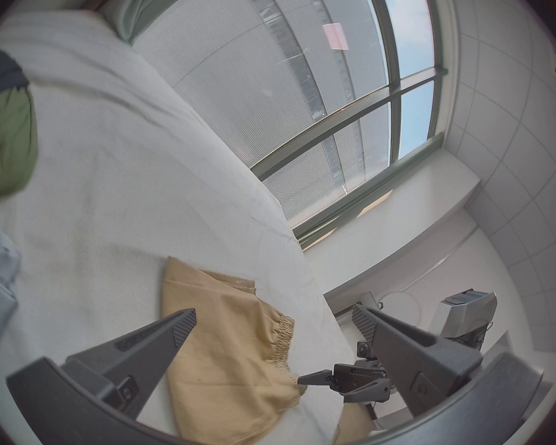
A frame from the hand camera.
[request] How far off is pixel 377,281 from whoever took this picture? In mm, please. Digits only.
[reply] 2073
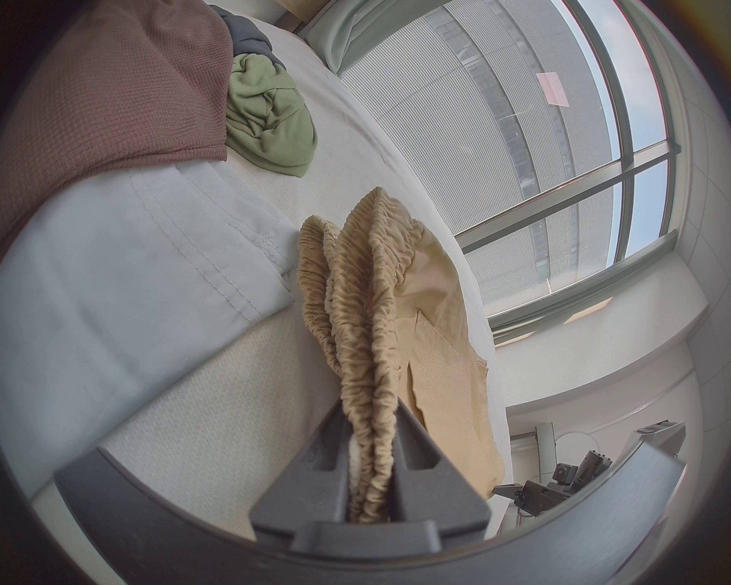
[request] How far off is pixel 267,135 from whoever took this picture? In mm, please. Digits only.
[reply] 106
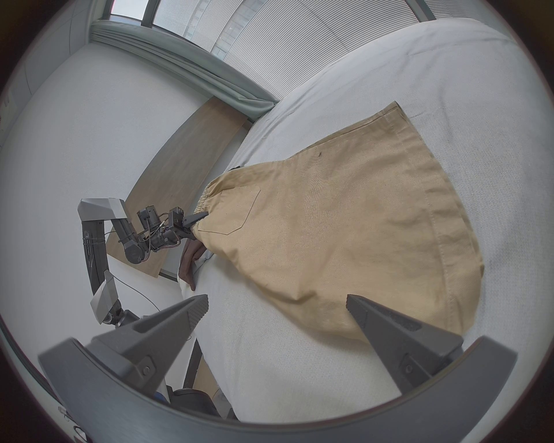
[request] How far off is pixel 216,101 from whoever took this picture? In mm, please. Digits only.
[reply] 1022
